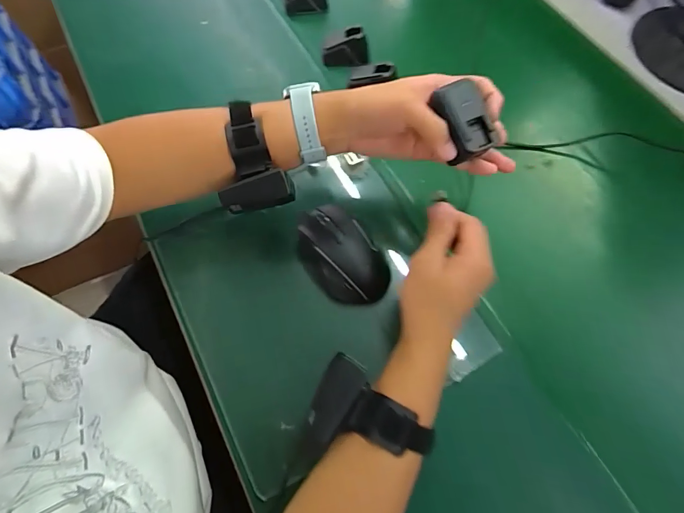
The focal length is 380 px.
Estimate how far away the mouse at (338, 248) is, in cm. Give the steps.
Edge pixels: (305, 214), (378, 301)
True size ~ 12.1 cm
Size in the image = sqrt((378 - 305)**2 + (301 - 214)**2) = 114 px
Depth = focal length * true size / size in the image = 380 * 12.1 / 114 = 40.3 cm
